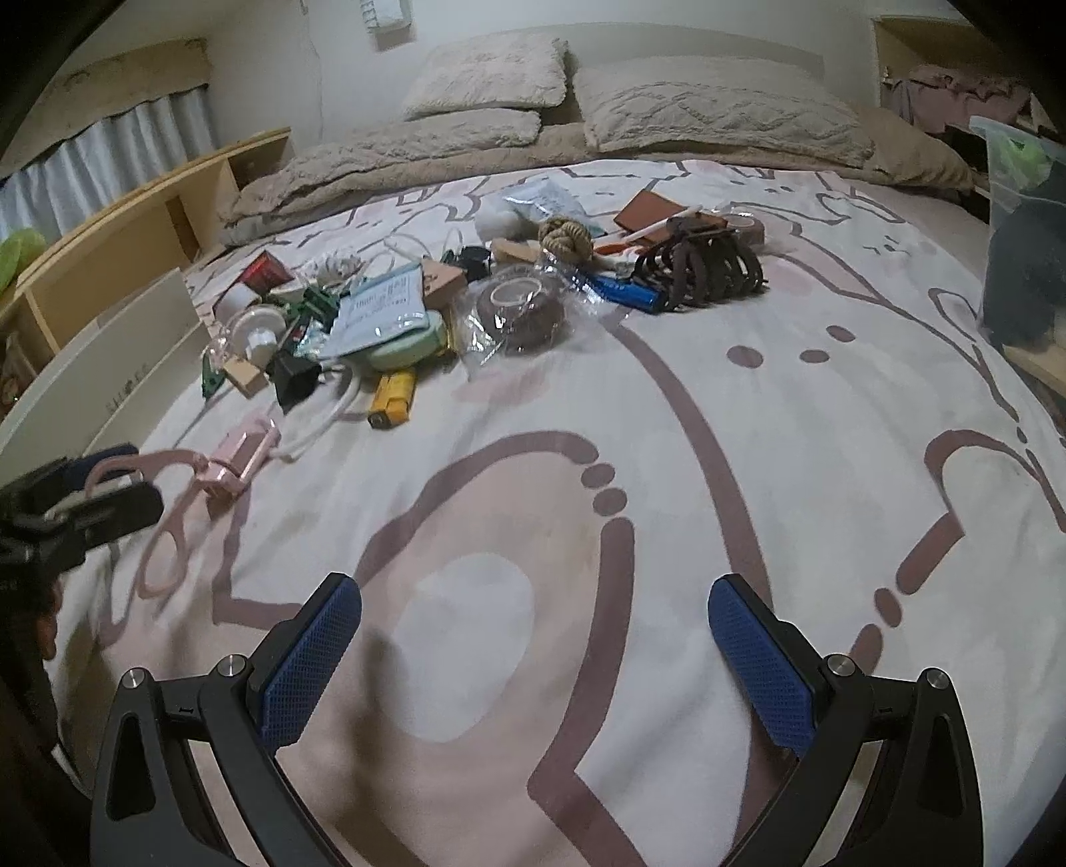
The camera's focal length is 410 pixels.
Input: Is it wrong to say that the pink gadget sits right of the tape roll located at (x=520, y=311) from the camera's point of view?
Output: yes
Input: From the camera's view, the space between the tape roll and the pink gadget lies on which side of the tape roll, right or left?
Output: left
